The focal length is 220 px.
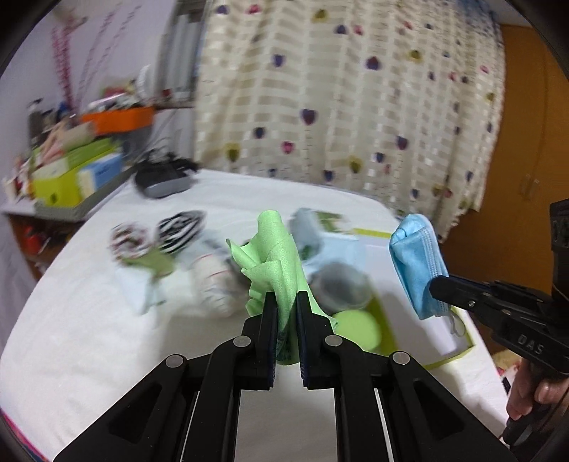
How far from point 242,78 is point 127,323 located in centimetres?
72.4

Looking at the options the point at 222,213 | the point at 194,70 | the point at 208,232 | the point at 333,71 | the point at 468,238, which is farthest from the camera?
the point at 468,238

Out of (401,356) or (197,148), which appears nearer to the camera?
(401,356)

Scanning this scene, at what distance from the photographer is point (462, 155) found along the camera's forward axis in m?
0.707

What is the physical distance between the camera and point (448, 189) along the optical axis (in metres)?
0.829

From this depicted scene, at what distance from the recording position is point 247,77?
558mm

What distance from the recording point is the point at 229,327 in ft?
0.755

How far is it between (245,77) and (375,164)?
0.576m

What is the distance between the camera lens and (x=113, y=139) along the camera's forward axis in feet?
1.740

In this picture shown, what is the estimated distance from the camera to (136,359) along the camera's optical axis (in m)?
0.166

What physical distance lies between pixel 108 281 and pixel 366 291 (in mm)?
341

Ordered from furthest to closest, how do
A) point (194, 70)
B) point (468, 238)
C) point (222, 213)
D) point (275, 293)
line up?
point (468, 238), point (194, 70), point (222, 213), point (275, 293)

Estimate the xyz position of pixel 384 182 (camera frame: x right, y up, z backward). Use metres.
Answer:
(0.444, 0.260, -0.869)

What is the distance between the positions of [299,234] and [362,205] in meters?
0.330

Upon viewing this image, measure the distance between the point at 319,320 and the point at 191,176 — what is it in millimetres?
502

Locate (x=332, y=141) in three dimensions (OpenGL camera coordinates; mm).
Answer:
(172, 352, -707)

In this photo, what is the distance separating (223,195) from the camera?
49.2 centimetres

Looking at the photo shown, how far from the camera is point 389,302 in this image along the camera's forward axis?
0.985 feet

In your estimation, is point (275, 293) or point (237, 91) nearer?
point (275, 293)

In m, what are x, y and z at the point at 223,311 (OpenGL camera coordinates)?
(-0.064, -0.074, -0.216)

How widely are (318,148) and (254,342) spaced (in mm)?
777

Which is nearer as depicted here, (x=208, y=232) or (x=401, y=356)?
(x=401, y=356)

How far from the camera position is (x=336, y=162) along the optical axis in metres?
0.769
